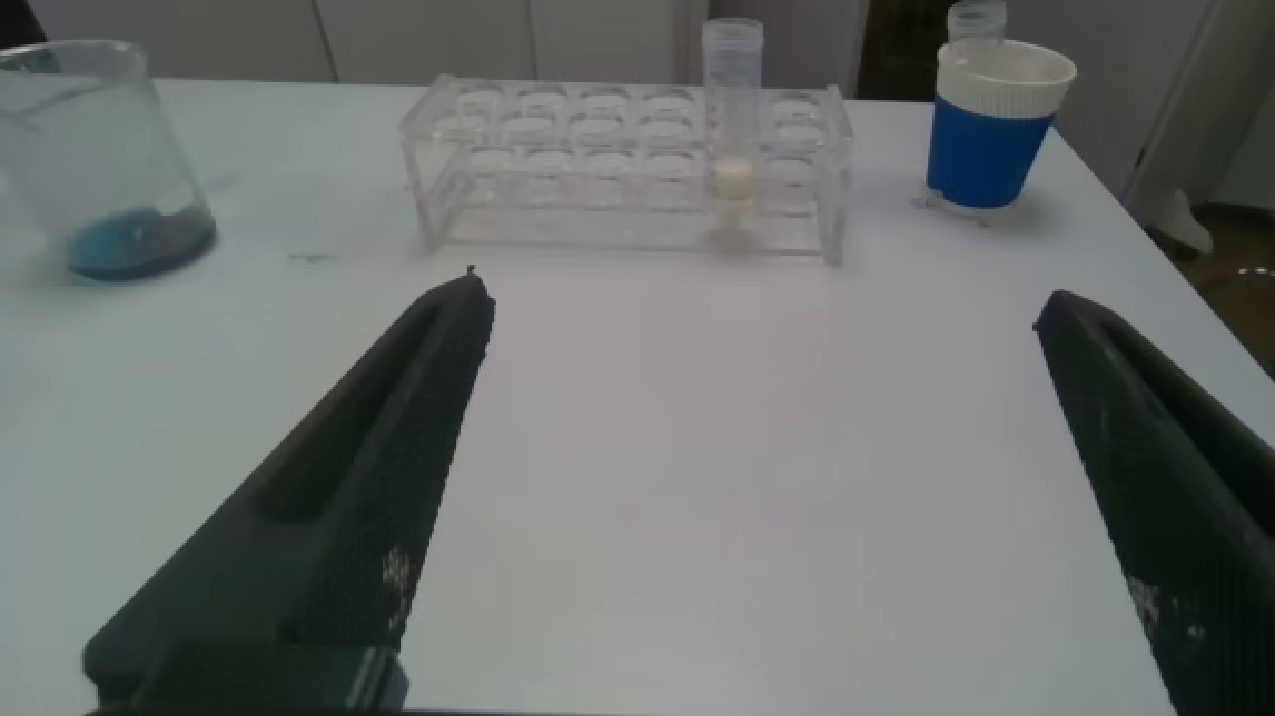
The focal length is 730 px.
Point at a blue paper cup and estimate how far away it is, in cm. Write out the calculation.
Location: (1004, 78)
Edges: (993, 212), (1009, 41)
Apparent size = sqrt((1009 - 993)**2 + (212 - 41)**2) = 172 px
Real size ~ 10.0 cm
Distance = focal length * real size / apparent size = 730 * 10.0 / 172 = 42.4 cm
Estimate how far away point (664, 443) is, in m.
0.306
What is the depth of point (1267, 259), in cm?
168.0
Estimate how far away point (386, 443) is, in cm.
8.6
